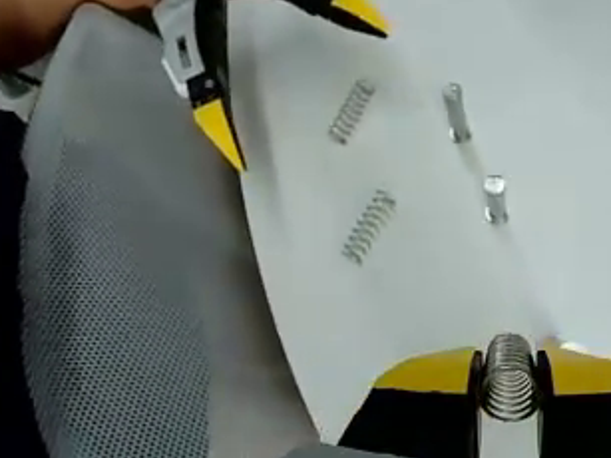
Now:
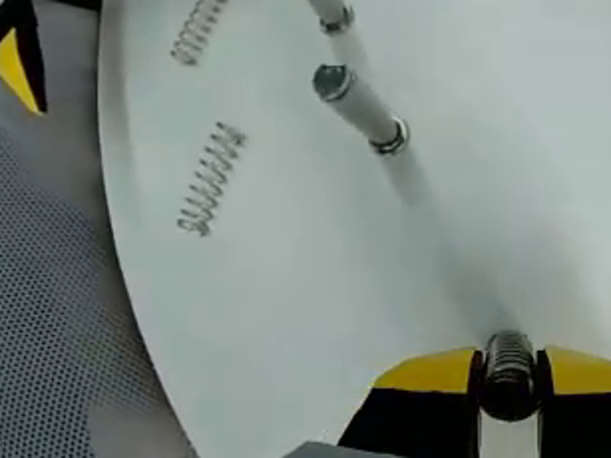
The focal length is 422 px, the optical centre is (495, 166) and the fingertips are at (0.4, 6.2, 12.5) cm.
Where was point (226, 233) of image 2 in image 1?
[380, 266]
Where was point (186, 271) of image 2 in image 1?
[342, 289]
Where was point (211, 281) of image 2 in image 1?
[365, 297]
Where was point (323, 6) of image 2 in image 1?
[459, 127]
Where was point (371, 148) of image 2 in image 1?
[487, 218]
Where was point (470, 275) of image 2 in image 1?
[544, 315]
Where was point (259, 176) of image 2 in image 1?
[405, 232]
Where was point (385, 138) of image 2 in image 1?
[497, 211]
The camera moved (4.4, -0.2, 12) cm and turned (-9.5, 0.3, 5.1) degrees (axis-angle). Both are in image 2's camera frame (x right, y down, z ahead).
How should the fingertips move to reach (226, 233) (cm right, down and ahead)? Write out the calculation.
In image 1: (380, 266)
Lens distortion: too large to triangulate
Estimated depth ~ 16.0 cm
Right of the camera ~ -12.1 cm
Down from the camera ~ 3.0 cm
From the fingertips = (right, down, depth) - fingertips = (-12.1, 3.0, 16.0) - (0.4, 6.2, 12.5) = (-12.5, -3.2, 3.5) cm
Between the fingers? no
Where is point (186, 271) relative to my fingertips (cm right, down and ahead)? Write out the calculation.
In image 1: (342, 289)
Lens distortion: too large to triangulate
Estimated depth ~ 15.7 cm
Right of the camera ~ -14.8 cm
Down from the camera ~ 5.0 cm
From the fingertips = (right, down, depth) - fingertips = (-14.8, 5.0, 15.7) - (0.4, 6.2, 12.5) = (-15.2, -1.2, 3.2) cm
Between the fingers? no
